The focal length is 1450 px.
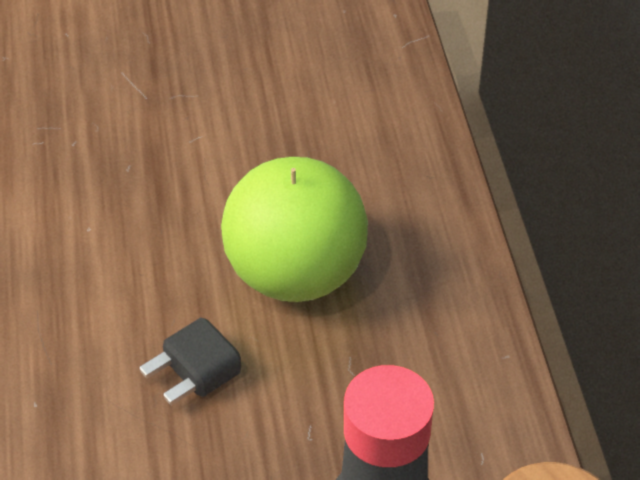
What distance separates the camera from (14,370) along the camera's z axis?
0.778 m

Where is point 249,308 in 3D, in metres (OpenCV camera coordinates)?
(-0.039, 0.038, 0.805)

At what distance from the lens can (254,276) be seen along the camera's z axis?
77.2 centimetres

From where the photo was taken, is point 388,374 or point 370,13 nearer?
point 388,374

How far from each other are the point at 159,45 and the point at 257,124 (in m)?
0.099

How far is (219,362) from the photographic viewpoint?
2.482 feet

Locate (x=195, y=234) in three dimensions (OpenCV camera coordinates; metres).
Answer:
(-0.072, -0.003, 0.841)

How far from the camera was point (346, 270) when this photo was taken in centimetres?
77.7

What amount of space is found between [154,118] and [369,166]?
14.0 centimetres

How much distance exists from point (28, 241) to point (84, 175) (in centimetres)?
5.9

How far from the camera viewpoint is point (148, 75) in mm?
930

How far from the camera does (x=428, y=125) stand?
0.899 m

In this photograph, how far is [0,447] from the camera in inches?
29.37

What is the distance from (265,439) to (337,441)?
3.7cm

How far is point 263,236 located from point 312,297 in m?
0.049

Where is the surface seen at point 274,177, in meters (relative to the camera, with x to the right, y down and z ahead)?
(-0.024, -0.033, 0.770)

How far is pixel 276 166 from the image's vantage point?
0.777 meters

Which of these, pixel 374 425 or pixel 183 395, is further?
pixel 183 395

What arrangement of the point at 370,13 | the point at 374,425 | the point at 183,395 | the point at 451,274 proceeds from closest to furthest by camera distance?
the point at 374,425, the point at 183,395, the point at 451,274, the point at 370,13

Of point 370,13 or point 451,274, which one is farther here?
point 370,13

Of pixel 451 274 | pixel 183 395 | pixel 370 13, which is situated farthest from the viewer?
pixel 370 13

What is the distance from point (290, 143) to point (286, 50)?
0.085m

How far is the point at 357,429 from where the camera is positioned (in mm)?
479
